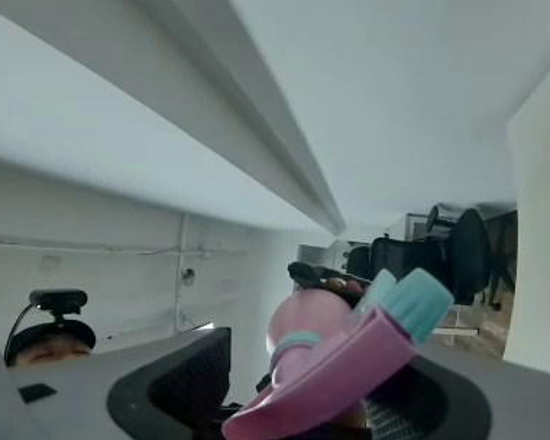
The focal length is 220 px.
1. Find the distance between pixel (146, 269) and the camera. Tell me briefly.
Roughly 2.47 m from the viewpoint.
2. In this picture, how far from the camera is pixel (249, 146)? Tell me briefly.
0.75 m, roughly.
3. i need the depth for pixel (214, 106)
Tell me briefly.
0.56 m, roughly.
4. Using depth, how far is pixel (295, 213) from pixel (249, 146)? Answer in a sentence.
I'd say 0.81 m.
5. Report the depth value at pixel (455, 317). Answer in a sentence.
It's about 1.72 m away.
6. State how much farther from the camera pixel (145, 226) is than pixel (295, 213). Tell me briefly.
0.74 m, approximately.
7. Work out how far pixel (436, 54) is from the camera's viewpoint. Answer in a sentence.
It's roughly 0.31 m from the lens.
